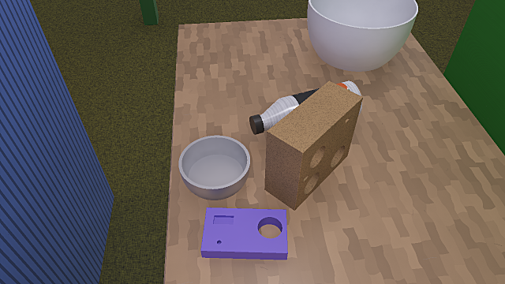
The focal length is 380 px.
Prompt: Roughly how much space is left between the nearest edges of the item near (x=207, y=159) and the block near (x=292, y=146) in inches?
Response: 1.0

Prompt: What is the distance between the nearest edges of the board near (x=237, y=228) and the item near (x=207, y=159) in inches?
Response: 0.7

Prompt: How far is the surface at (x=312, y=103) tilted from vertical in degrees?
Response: 90

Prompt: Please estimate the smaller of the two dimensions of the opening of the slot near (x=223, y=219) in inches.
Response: 0.5

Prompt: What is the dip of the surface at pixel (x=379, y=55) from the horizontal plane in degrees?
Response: 77

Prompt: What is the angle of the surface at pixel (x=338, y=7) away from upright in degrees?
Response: 12

